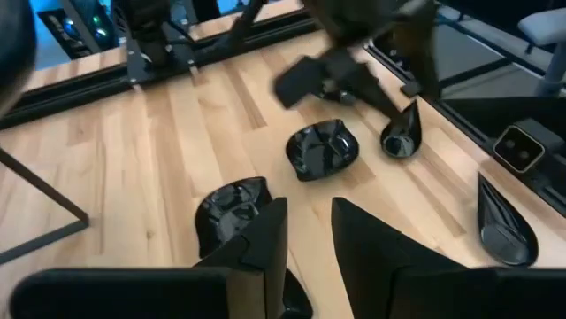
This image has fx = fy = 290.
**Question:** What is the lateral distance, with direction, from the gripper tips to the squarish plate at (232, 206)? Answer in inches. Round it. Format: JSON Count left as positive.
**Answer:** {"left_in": 3}

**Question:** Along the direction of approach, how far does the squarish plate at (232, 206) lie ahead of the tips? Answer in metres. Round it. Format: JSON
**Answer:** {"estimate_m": 0.19}

